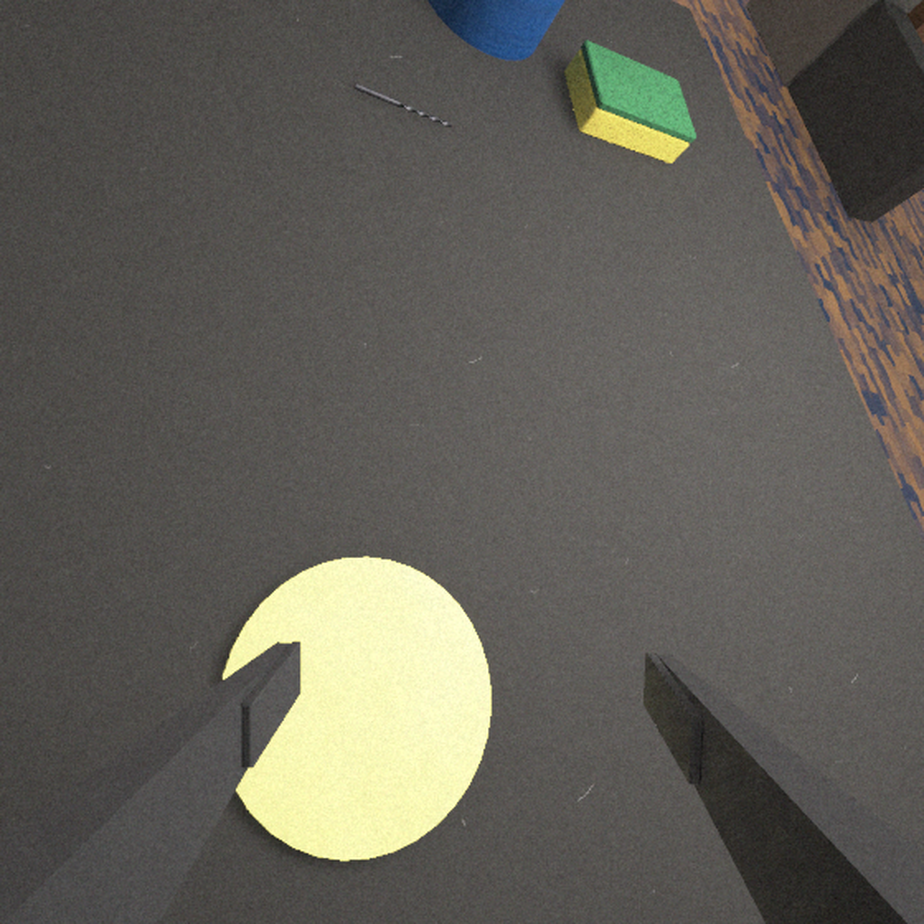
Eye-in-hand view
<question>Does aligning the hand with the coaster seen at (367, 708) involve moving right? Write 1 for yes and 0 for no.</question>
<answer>0</answer>
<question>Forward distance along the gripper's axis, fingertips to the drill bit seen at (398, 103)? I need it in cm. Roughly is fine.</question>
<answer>Roughly 23 centimeters.</answer>
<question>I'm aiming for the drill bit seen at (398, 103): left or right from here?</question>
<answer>Left.</answer>
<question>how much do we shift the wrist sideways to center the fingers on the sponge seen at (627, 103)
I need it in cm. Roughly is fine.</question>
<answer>10 centimeters to the right.</answer>
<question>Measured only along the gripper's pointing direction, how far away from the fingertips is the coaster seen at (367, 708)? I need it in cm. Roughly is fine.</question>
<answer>Roughly 8 centimeters.</answer>
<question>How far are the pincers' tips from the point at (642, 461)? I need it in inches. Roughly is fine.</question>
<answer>Roughly 9 inches.</answer>
